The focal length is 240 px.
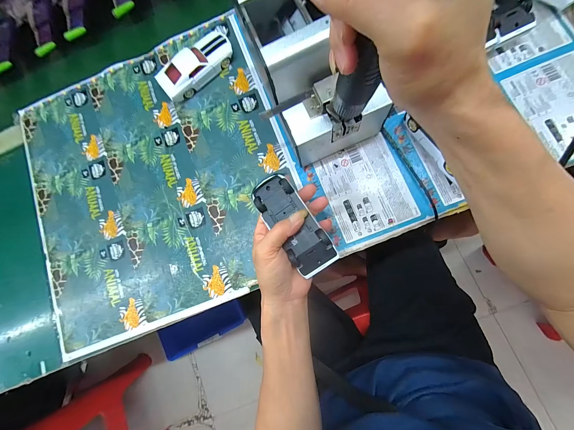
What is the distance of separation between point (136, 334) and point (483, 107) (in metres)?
0.478

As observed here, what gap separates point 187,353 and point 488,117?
1250mm

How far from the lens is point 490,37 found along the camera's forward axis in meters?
0.317

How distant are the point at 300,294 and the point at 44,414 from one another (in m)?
1.106

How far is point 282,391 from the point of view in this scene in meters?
0.294

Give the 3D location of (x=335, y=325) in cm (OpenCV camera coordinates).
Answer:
(10.5, 23.7, 52.2)

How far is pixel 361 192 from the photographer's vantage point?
349mm

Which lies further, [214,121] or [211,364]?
[211,364]

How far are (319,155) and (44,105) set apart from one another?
0.508m

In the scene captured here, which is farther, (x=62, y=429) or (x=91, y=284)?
(x=62, y=429)

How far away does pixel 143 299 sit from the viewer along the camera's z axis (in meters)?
0.372

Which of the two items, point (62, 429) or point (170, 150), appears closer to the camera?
point (170, 150)

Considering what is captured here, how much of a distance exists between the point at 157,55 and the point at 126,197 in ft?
0.836

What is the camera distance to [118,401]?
35.96 inches

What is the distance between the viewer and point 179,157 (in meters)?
0.397

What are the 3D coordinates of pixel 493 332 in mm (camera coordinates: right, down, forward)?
(836, 475, 984)

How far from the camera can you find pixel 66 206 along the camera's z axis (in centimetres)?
41.3

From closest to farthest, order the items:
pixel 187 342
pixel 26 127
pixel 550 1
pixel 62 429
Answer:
pixel 550 1
pixel 26 127
pixel 62 429
pixel 187 342

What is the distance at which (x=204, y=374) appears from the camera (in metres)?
1.085

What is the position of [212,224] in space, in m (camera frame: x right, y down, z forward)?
(-0.114, 0.014, 0.373)

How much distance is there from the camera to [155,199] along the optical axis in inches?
15.49

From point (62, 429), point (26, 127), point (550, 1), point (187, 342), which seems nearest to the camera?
point (550, 1)

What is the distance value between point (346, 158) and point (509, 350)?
3.773ft
